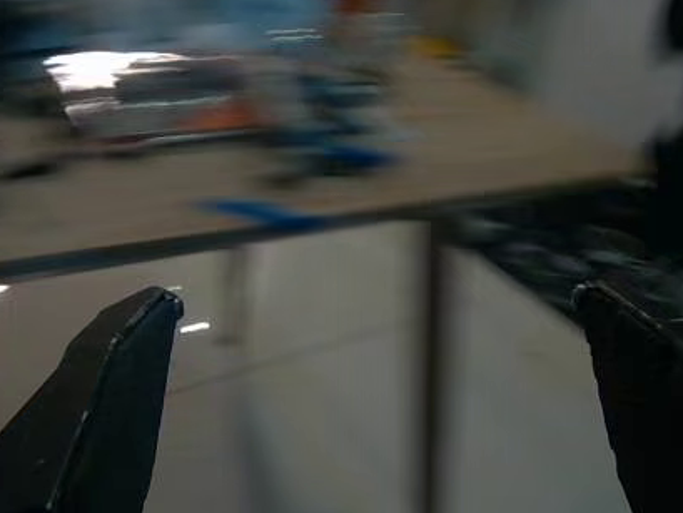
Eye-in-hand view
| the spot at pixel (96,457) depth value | 3.0 inches |
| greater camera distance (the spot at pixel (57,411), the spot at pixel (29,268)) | the spot at pixel (29,268) |
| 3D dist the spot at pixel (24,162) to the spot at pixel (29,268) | 4.0 inches |
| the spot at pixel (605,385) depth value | 4.1 inches |
